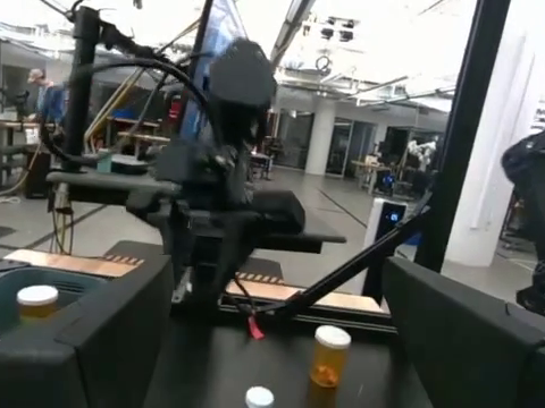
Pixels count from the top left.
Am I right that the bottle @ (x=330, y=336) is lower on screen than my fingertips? Yep
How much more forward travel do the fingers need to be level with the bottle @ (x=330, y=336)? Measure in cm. 29.8
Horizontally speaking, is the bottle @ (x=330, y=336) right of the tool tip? Yep
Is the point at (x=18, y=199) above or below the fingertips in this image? Above
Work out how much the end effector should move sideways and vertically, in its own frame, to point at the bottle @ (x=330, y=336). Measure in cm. right 9.8, then down 26.8
